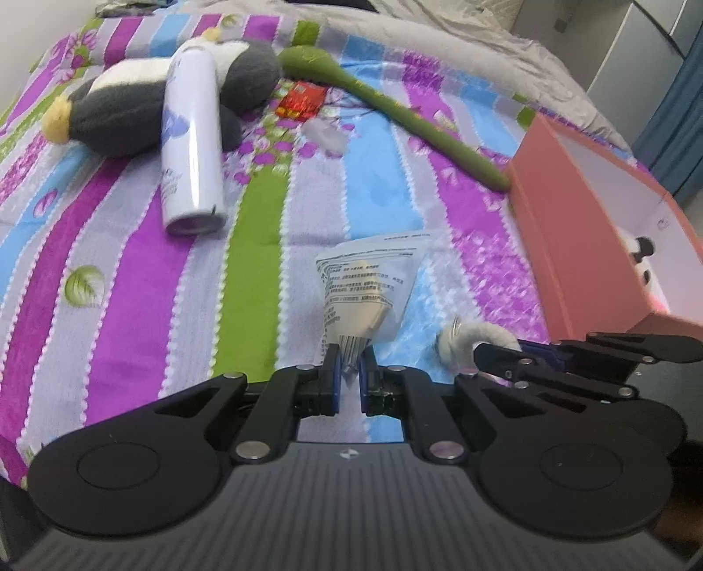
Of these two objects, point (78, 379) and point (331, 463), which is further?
point (78, 379)

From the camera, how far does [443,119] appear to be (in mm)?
475

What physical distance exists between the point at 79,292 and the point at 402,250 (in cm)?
25.9

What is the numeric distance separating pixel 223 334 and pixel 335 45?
22.96 inches

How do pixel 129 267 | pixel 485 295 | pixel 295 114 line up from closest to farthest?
1. pixel 129 267
2. pixel 485 295
3. pixel 295 114

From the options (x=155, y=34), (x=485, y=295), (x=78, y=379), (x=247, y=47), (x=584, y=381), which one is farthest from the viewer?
(x=155, y=34)

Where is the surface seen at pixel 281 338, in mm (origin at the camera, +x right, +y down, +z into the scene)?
(-50, 44, 228)

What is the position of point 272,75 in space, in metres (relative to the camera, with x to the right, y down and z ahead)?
(-0.102, -0.261, 0.362)

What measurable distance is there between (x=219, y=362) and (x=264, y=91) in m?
0.34

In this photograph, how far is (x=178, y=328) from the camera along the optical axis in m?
0.21

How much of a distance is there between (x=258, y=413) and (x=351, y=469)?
0.096ft

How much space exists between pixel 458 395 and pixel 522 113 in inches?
27.38

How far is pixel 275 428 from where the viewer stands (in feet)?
0.21

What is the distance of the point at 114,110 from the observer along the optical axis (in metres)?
0.24

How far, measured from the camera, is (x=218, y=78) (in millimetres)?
310

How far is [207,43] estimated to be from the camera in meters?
0.30

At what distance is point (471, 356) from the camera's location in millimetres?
211

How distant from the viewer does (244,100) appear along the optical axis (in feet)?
1.17

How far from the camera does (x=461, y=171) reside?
41.2 cm

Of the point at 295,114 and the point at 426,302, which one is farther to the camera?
the point at 295,114

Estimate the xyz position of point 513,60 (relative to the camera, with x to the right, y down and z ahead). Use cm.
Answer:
(47.1, -62.9, 71.7)

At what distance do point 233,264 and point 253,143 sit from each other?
18.1 cm

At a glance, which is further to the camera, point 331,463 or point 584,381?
point 584,381
